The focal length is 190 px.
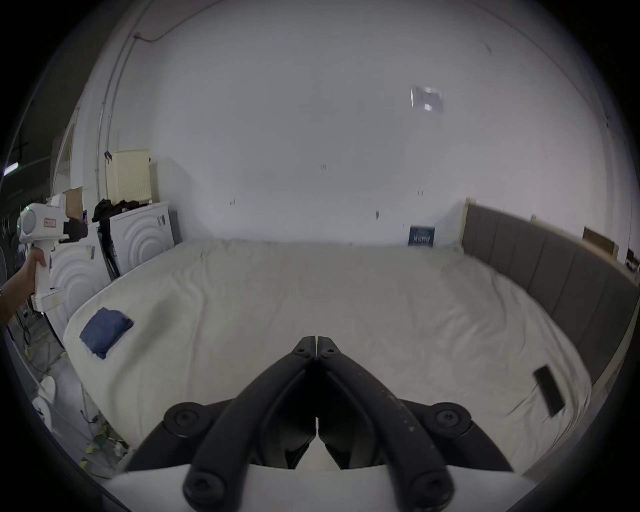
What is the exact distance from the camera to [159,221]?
42.75 inches

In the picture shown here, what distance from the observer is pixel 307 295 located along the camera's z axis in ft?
1.998

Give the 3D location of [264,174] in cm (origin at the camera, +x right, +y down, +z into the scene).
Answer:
(-36.1, -53.2, 111.4)

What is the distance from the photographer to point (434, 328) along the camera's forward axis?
423mm

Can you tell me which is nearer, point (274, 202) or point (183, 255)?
point (183, 255)

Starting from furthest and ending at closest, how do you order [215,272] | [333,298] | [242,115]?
[242,115], [215,272], [333,298]

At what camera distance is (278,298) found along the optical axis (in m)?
0.588

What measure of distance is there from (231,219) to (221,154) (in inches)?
19.11

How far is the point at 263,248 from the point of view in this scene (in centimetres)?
104.5

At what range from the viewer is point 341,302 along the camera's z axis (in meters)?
0.571

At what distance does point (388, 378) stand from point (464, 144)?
53.45 inches

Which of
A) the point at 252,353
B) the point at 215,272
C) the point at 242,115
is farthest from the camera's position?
the point at 242,115

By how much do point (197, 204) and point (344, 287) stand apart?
1.317 meters

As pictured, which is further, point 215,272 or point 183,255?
point 183,255

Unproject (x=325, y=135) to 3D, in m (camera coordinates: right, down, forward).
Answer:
(0.031, -0.723, 0.979)

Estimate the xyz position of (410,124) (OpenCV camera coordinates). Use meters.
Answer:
(0.542, -0.791, 0.872)

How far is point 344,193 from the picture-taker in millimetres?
1092

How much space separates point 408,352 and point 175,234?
186.6 cm

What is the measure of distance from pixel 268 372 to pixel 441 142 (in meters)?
1.348

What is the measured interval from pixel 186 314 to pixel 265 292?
0.277 meters

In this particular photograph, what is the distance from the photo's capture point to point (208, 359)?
0.343 m

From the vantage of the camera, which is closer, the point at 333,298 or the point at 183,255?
the point at 333,298

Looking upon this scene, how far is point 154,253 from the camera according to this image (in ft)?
3.474
